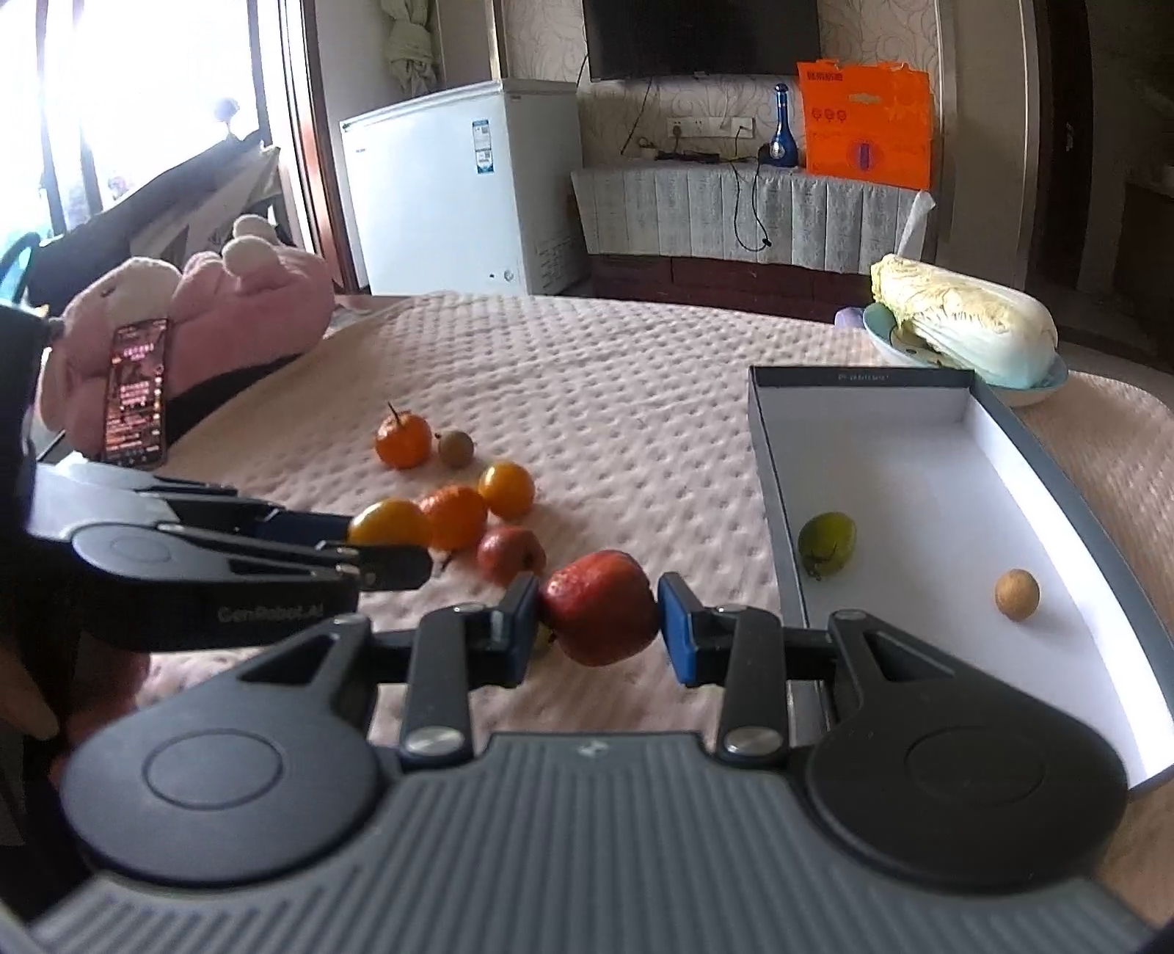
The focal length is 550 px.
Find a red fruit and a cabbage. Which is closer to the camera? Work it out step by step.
Red fruit: at (601, 614), depth: about 12.9 cm
Cabbage: at (992, 329), depth: about 33.8 cm
Compare the depths: 12.9 < 33.8
Closer to the camera: red fruit
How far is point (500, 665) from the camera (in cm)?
9.2
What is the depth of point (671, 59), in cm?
166.8
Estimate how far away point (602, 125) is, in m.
1.993
